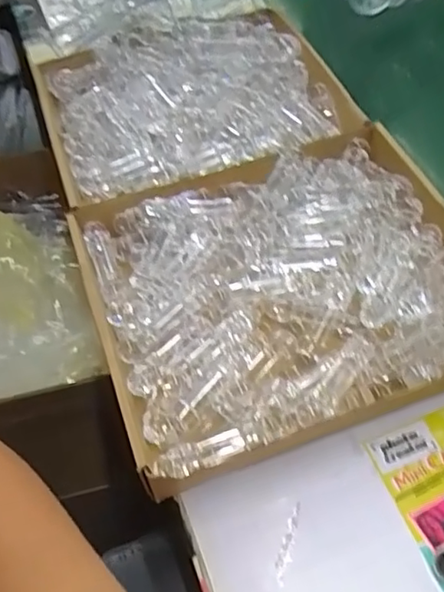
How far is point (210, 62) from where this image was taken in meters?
0.682

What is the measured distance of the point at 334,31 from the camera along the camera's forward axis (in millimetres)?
860

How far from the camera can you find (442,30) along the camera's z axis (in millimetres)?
809

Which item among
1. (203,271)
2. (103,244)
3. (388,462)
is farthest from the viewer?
(103,244)

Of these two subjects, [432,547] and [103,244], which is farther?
[103,244]

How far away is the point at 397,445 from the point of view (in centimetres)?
44.3

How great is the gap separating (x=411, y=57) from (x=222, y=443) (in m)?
0.663

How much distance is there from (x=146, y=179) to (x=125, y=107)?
126 mm

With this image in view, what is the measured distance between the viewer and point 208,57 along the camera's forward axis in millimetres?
683

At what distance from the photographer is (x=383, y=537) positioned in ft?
1.307

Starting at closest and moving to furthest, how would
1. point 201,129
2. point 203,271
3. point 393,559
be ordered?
point 393,559, point 203,271, point 201,129

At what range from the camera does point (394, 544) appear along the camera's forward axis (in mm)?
394

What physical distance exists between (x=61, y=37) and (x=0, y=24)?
407 millimetres

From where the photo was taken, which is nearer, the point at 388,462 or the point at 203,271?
the point at 388,462

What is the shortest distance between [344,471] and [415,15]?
64.2cm

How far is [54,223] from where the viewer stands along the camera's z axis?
2.882 feet

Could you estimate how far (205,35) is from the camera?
682 millimetres

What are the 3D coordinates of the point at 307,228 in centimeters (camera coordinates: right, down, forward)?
(7.6, -5.7, 52.8)

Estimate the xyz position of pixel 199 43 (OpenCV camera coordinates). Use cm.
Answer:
(-2.2, -27.6, 68.6)

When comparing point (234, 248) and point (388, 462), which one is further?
point (234, 248)

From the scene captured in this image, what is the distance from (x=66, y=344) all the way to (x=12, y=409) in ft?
0.527

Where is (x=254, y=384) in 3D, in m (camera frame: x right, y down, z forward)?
(0.027, 0.072, 0.469)

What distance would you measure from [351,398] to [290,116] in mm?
332
